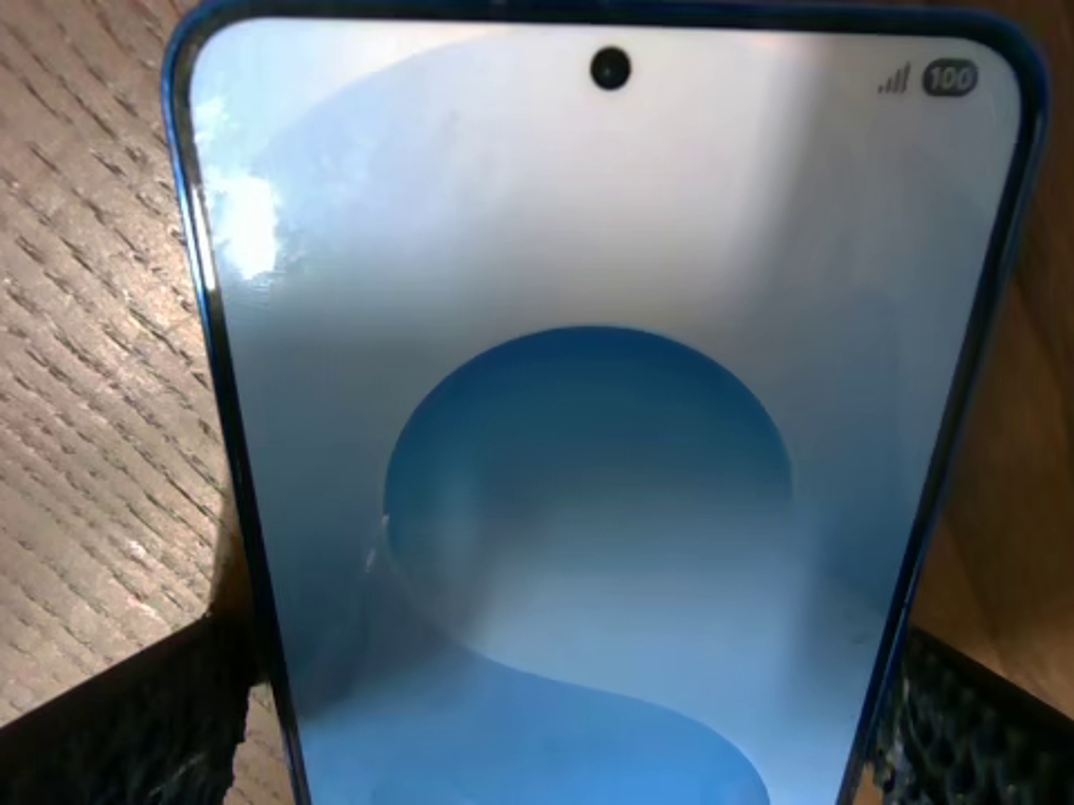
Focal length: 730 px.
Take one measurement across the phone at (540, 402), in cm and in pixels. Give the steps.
True size ≈ 7.9 cm
Opposite edges: (220, 402), (963, 402)
Size in pixels = 963 - 220 = 743 px
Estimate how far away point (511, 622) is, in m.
0.086
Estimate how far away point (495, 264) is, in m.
0.070
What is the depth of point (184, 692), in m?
0.082
